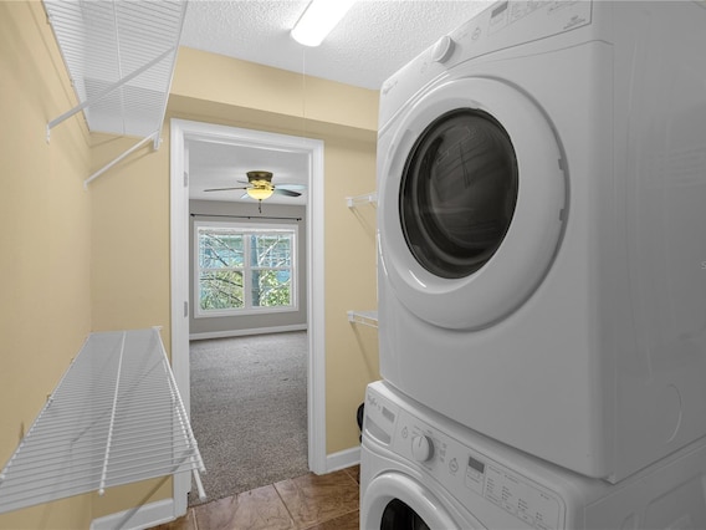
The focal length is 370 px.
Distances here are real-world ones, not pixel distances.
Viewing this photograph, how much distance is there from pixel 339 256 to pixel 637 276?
184cm

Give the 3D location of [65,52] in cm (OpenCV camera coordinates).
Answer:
(-90, -66, 115)

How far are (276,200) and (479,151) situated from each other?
19.2 feet

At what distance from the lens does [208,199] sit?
610 cm

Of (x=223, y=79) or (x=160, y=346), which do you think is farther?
(x=223, y=79)

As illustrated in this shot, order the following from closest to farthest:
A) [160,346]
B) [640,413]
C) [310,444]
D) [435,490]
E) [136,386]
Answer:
[640,413] → [435,490] → [136,386] → [160,346] → [310,444]

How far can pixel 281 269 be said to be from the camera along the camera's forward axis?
700 centimetres

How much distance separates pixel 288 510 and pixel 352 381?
80cm

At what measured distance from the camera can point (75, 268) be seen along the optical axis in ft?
4.71

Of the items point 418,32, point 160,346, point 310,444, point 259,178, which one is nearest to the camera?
point 160,346

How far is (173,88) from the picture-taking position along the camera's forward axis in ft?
5.79

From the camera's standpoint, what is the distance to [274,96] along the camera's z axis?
203 centimetres

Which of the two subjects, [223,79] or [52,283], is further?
[223,79]

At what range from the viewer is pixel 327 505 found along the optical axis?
2039 mm

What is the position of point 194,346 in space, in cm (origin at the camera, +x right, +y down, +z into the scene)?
(-244, 125, 572)

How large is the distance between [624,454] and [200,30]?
83.1 inches

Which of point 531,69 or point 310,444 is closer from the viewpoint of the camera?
point 531,69

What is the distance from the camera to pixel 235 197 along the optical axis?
5962 millimetres

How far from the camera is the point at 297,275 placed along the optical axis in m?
7.02

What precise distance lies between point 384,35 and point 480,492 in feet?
6.16

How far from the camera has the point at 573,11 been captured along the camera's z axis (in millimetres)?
666

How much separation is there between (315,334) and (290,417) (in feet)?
3.86

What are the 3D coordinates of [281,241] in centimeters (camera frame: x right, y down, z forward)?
(-135, -43, 701)
